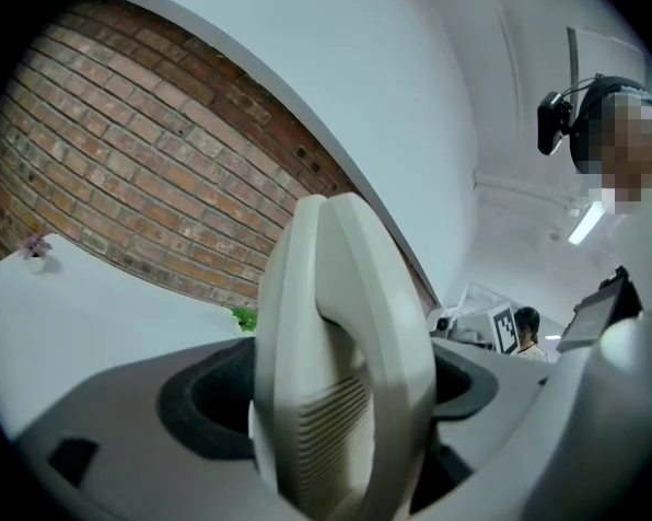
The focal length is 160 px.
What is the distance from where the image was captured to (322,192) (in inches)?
24.23

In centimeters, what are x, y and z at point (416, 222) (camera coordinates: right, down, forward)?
(50.7, -21.5, 84.5)

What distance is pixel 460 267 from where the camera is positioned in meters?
2.249

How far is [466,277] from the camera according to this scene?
244.8 centimetres

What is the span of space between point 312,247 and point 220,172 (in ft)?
1.662

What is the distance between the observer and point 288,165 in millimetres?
507

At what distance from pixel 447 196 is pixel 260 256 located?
131.2 cm

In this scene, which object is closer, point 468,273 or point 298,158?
point 298,158

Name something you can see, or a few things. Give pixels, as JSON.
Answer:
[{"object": "handset", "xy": [335, 363]}]

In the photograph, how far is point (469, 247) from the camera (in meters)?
2.295

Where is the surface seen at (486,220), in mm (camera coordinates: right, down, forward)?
(2657, -674, 2028)

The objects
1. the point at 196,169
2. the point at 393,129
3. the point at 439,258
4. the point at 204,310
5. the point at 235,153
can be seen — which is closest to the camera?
the point at 196,169

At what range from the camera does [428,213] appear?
0.899 meters

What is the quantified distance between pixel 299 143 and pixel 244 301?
60.1 cm

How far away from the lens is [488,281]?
2.283m

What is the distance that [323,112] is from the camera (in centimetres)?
36.6

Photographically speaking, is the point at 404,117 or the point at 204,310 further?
the point at 404,117

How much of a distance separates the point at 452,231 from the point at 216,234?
1.792 m
